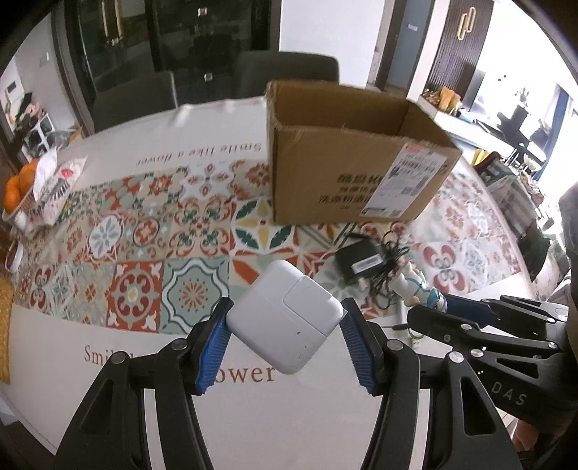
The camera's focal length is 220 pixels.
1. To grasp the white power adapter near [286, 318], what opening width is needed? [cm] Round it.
4 centimeters, roughly.
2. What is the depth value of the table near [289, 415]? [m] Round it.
That's 0.19 meters.
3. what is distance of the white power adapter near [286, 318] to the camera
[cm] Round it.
Depth: 10 centimeters.
